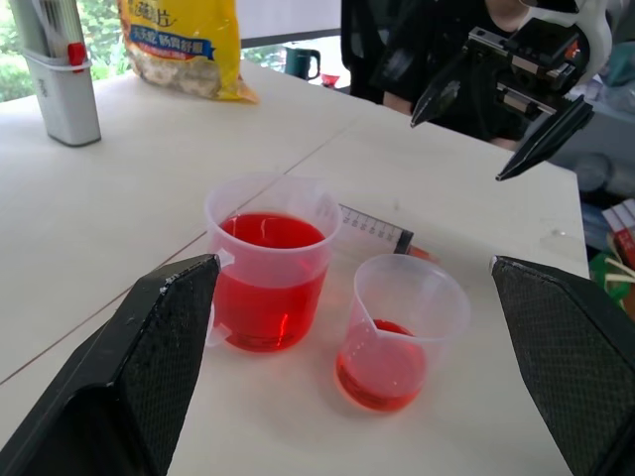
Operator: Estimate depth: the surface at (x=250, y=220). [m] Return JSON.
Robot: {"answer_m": 0.304}
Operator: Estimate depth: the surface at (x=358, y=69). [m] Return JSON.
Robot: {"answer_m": 1.099}
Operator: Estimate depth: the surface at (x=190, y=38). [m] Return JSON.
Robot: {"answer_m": 0.565}
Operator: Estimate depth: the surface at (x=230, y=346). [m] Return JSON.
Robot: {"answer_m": 0.296}
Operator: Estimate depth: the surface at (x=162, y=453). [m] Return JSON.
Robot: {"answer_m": 0.068}
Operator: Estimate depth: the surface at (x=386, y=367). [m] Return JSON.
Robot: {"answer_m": 0.244}
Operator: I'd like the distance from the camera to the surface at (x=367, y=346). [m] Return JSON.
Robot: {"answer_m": 0.242}
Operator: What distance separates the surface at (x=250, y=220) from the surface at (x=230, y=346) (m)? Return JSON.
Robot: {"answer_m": 0.097}
